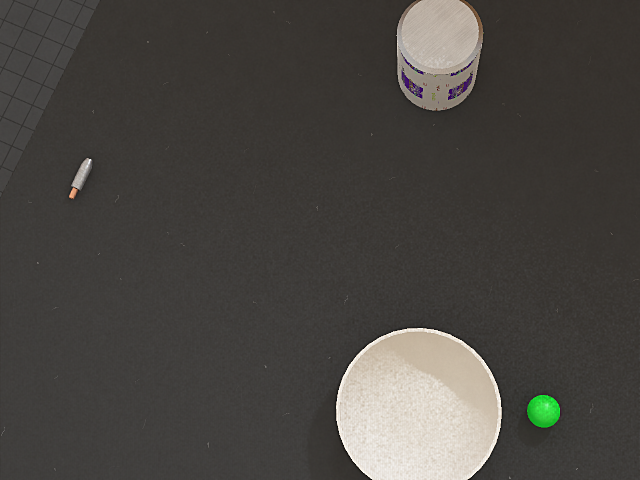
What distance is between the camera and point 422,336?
962 millimetres

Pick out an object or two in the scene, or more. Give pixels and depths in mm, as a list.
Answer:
- can (438,52): 929 mm
- bowl (418,408): 979 mm

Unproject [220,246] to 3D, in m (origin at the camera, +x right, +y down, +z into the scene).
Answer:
(-0.094, 0.006, 1.025)

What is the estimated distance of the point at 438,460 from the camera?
37.91 inches

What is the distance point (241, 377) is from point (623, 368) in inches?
13.61

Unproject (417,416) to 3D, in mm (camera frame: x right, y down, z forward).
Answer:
(88, 159, 978)

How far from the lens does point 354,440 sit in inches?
37.59

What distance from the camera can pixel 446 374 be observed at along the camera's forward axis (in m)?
0.979

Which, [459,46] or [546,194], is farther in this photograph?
[546,194]

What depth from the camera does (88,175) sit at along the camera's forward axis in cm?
104.8

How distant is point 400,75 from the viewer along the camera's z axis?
3.283ft

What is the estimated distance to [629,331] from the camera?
98.1 cm

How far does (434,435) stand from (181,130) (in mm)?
375

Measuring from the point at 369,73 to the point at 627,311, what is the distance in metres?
0.328

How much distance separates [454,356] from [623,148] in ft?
0.832

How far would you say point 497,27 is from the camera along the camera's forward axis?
3.425ft

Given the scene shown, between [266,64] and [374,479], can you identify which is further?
[266,64]

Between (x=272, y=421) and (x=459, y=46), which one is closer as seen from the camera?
(x=459, y=46)
